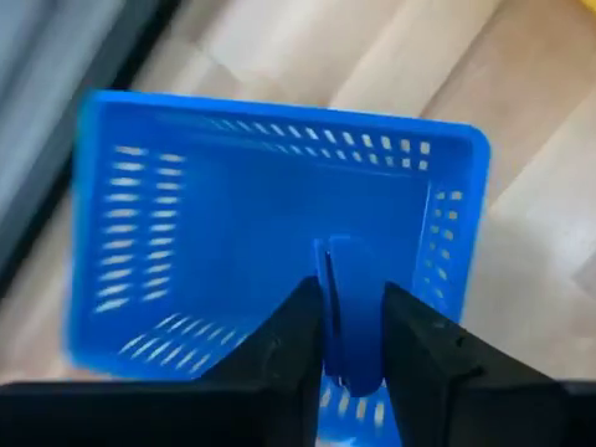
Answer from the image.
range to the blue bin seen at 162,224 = 21.3 cm
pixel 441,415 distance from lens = 6.2 cm
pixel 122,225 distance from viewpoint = 19.5 cm
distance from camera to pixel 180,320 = 21.8 cm
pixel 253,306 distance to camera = 21.2 cm
